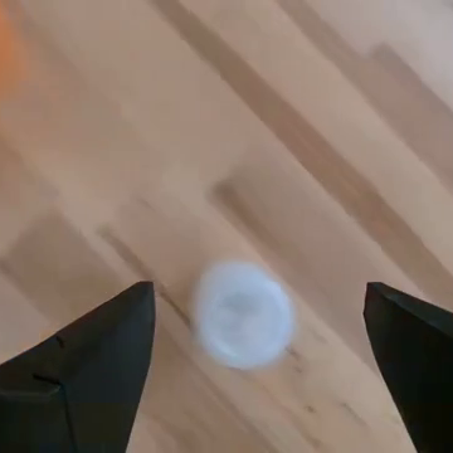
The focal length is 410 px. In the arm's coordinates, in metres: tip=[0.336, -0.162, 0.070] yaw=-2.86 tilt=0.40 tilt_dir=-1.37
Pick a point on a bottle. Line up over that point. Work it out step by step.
Bottle: pixel (244, 313)
Where the gripper would land: (256, 289)
Gap right in the image: about -0.003 m
Gap up in the image: about -0.007 m
Image right, in the arm's axes = (cos(yaw), sin(yaw)) = (cos(-2.86), sin(-2.86)) = (-0.961, -0.278)
Image up, in the arm's axes = (-sin(yaw), cos(yaw)) = (0.278, -0.961)
Move = gap right * image right + gap up * image up = -0.003 * (-0.961, -0.278) + (-0.007) * (0.278, -0.961) = (0.001, 0.008) m
Goal = tip + move = (0.336, -0.162) + (0.001, 0.008) = (0.337, -0.154) m
Length of the move = sqrt(0.001^2 + 0.008^2) = 0.008 m
Already lined up (within 0.02 m)? 0.008 < 0.02, so yes
